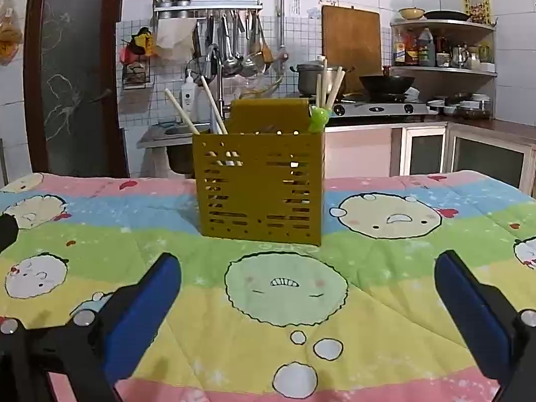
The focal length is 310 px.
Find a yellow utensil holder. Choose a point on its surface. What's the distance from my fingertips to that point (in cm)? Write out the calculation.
Where the fingertips would meet: at (308, 247), depth ~ 12.9 cm
Yellow utensil holder: at (258, 184), depth ~ 34.9 cm
Ahead = object depth - fingertip depth = 34.9 - 12.9 = 22.0 cm
Right of the fingertips ~ -5.4 cm
Down from the fingertips ~ -1.1 cm
Straight-line distance = sqrt(ahead**2 + right**2 + down**2) = sqrt(22.0**2 + (-5.4)**2 + (-1.1)**2) = 22.7 cm
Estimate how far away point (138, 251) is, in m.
0.315
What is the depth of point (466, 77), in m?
1.989
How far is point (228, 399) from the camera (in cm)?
14.8
